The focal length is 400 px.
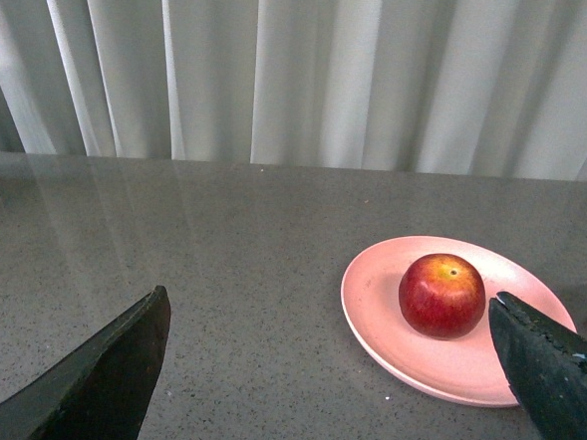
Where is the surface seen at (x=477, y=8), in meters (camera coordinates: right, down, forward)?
(0.271, -0.311, 0.582)

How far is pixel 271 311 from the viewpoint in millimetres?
423

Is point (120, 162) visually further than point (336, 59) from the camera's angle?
Yes

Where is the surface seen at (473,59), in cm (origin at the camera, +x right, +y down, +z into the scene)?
(28.2, -25.1, 61.9)

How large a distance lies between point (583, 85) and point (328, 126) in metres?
0.412

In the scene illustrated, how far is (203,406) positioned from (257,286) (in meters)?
0.155

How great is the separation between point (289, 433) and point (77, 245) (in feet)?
1.257

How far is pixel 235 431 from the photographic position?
31.0cm

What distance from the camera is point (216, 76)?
2.203 feet

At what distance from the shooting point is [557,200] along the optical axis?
25.49 inches

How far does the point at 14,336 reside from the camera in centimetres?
38.9

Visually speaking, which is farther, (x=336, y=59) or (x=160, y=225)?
(x=336, y=59)

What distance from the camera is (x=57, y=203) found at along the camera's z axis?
627 mm

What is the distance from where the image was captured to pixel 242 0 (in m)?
0.614

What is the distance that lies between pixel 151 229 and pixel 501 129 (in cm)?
60.6

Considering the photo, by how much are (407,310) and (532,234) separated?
296 mm

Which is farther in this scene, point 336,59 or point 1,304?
point 336,59

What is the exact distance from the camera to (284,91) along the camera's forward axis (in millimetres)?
668

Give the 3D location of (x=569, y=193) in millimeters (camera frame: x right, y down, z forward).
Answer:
(468, -45, 673)

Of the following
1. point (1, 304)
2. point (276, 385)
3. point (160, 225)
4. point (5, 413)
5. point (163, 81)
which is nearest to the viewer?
point (5, 413)

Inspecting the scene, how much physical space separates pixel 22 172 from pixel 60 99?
15.4 cm

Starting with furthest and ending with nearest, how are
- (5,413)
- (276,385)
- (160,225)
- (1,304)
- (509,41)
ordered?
(509,41), (160,225), (1,304), (276,385), (5,413)

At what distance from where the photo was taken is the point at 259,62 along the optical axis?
2.068 feet
